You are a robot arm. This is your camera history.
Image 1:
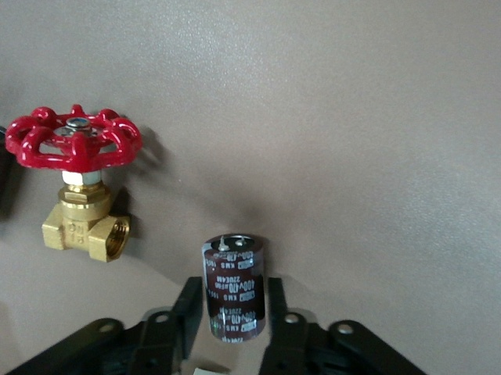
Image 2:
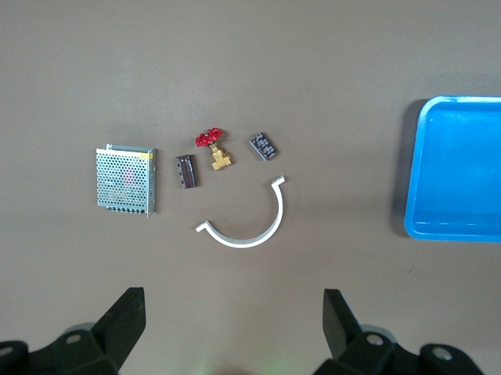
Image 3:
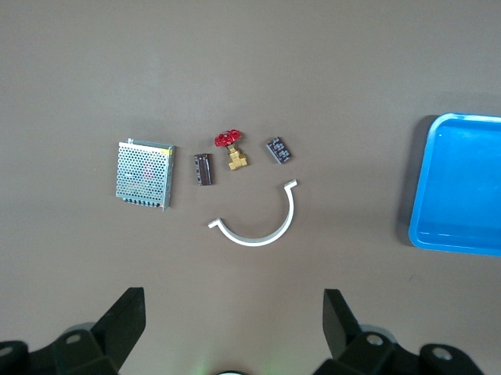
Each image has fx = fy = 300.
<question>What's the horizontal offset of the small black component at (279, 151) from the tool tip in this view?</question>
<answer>2.4 in to the right.</answer>
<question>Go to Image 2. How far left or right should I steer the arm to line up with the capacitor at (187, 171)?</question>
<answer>4.5 in to the left.</answer>
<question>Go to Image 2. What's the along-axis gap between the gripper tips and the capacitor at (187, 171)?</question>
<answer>16.4 in.</answer>
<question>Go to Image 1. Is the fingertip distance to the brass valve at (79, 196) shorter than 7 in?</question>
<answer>Yes.</answer>
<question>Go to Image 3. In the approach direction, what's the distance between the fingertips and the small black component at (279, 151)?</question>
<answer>16.9 in.</answer>
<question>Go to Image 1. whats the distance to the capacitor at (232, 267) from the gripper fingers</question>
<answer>1.4 in.</answer>
